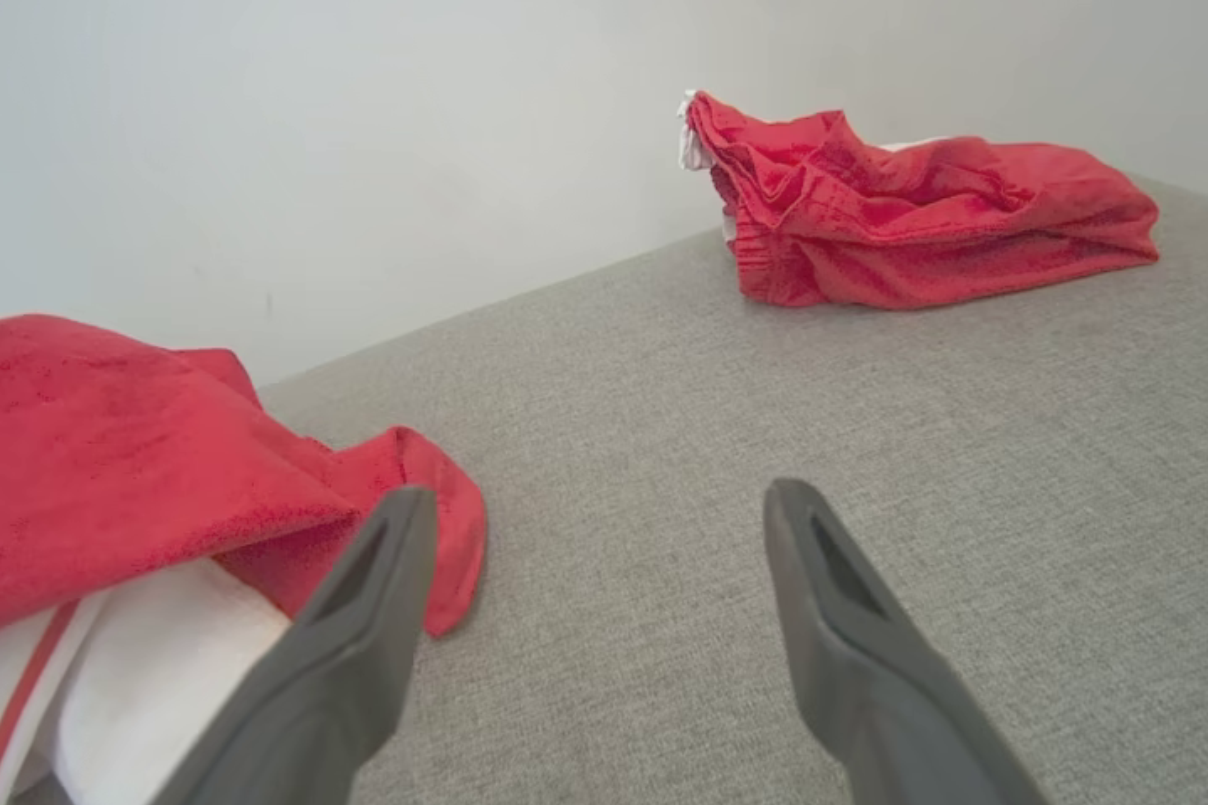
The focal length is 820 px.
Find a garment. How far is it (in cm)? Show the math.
Location: (931, 224)
Edges: (902, 308), (925, 143)
Size in the image = √((925 − 902)² + (308 − 143)²) = 167 px
True size ≈ 6.1 cm
Distance from the camera = focal length × true size / size in the image = 820 × 6.1 / 167 = 30.0 cm
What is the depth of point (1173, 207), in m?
0.34
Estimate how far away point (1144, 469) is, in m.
0.22
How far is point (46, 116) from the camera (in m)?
0.50
